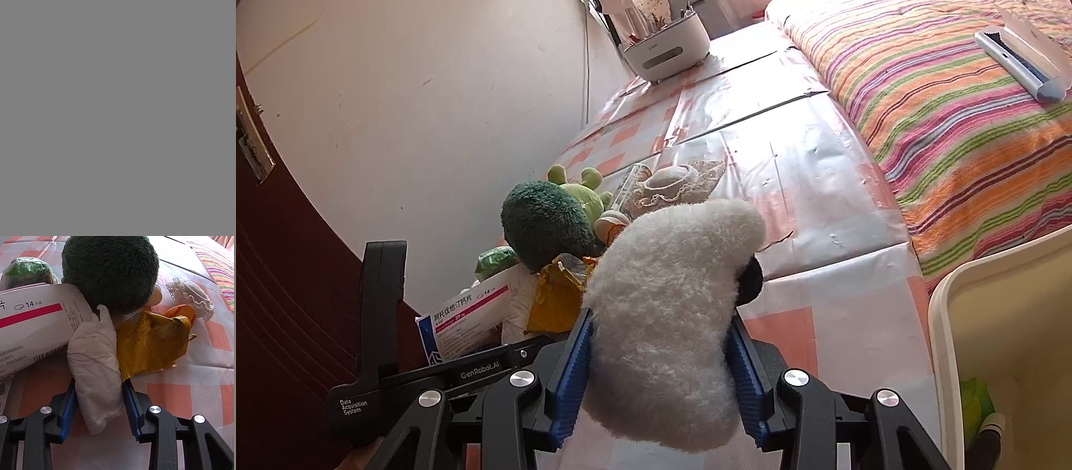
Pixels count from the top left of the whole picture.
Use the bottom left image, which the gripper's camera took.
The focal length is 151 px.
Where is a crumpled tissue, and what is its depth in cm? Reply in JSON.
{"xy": [94, 363], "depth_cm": 10.0}
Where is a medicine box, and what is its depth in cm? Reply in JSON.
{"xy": [2, 338], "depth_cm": 9.2}
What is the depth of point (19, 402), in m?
0.112
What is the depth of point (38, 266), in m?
0.130
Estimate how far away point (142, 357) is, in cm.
11.2
